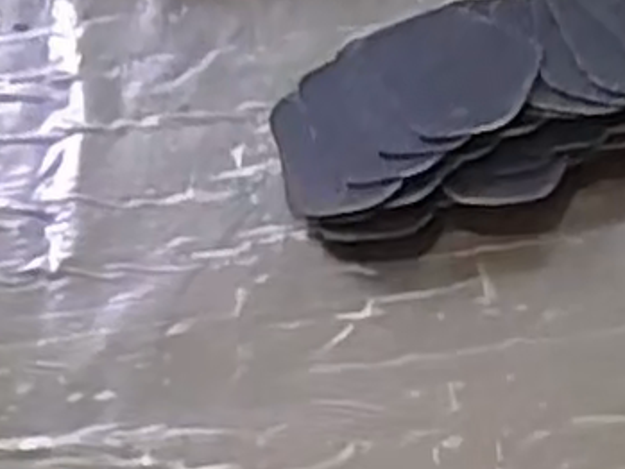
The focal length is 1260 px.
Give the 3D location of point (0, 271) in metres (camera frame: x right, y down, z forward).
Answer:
(-0.095, 0.011, 0.404)

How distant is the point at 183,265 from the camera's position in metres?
0.393

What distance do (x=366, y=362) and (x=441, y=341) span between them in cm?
2.2

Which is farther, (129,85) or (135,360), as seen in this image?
(129,85)

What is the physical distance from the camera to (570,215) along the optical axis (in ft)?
1.250

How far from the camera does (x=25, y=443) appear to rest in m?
0.362

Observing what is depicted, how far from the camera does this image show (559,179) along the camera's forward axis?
0.379 m

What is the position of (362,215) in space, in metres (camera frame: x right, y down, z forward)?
(0.015, -0.006, 0.379)

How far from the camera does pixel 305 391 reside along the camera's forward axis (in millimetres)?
359

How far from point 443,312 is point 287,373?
0.158 feet

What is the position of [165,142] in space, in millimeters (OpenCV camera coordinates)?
(-48, -31, 427)

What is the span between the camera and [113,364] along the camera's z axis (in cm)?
37.3

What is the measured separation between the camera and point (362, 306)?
373 mm

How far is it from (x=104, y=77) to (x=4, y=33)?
1.93 inches

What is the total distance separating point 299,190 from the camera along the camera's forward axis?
1.293ft

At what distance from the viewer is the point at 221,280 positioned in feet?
1.270

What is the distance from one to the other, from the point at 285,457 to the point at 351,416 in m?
0.021

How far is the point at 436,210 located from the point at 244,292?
2.46 inches

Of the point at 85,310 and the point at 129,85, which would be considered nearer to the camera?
the point at 85,310

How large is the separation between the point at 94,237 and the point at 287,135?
6.9 cm
